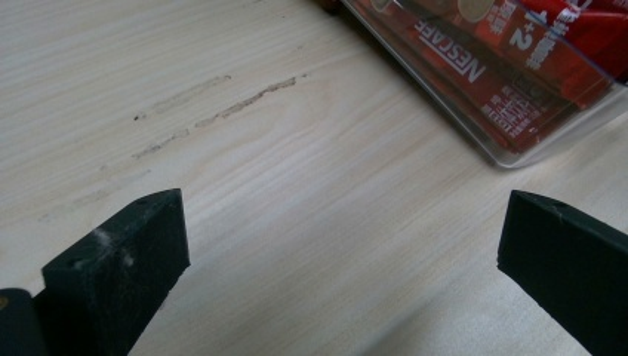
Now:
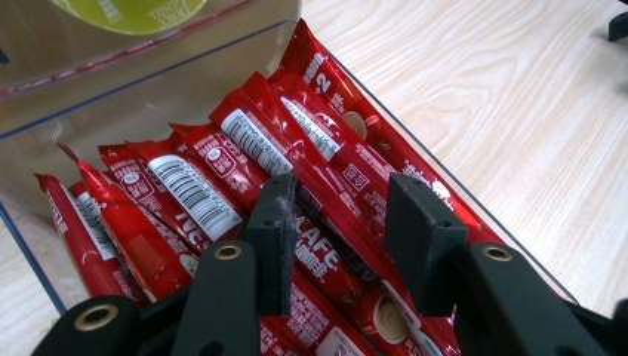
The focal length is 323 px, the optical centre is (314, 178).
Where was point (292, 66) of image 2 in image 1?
out of view
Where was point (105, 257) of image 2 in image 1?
out of view
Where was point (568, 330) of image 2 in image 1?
on the gripper
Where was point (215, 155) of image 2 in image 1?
out of view
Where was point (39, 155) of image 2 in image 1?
out of view
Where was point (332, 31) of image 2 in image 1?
out of view
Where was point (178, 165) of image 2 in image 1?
out of view
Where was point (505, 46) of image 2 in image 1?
out of view
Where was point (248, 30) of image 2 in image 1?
out of view
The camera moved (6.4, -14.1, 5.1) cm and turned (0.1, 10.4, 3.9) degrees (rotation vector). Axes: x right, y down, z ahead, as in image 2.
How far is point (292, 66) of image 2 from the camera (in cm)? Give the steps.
Same point in image 1: out of view, so can't triangulate
Estimated depth ~ 14.3 cm
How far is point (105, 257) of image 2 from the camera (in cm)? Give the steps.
Same point in image 1: out of view, so can't triangulate
Estimated depth ~ 9.6 cm
